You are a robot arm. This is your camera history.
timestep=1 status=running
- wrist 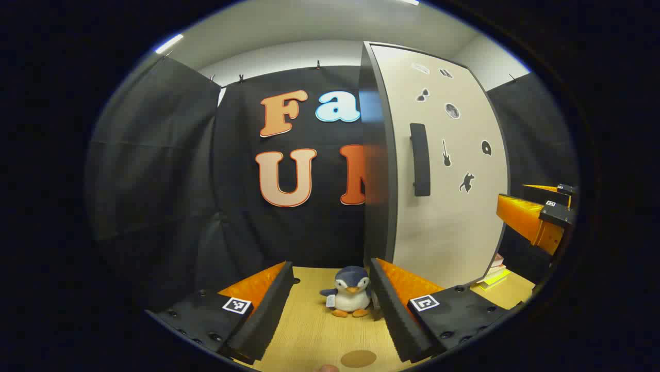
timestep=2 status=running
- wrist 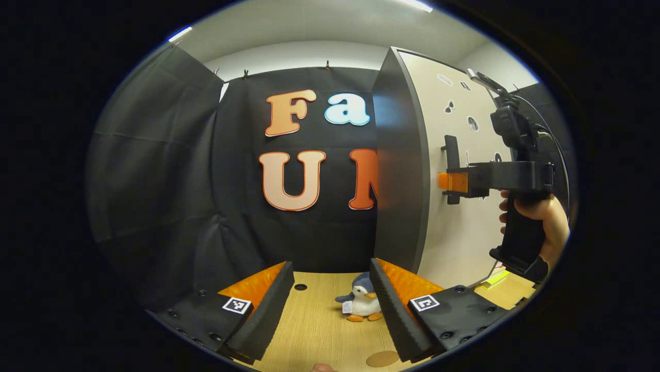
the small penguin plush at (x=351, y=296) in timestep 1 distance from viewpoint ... 0.392 metres
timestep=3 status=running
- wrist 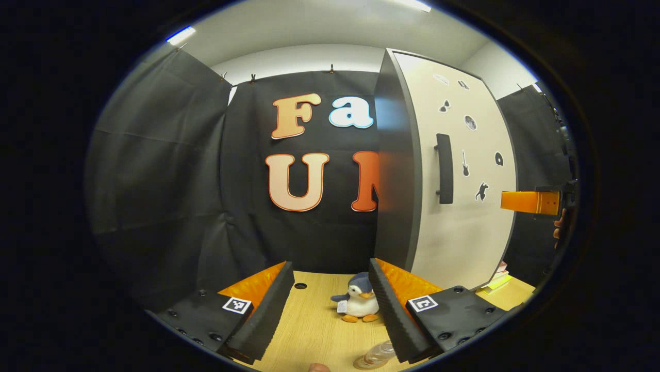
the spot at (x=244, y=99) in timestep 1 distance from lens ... 0.780 metres
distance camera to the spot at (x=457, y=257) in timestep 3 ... 0.254 metres
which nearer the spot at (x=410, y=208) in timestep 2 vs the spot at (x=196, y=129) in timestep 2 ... the spot at (x=410, y=208) in timestep 2
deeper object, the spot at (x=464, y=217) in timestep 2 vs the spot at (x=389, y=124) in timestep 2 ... the spot at (x=389, y=124) in timestep 2
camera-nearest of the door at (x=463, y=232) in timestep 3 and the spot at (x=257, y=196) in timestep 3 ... the door at (x=463, y=232) in timestep 3
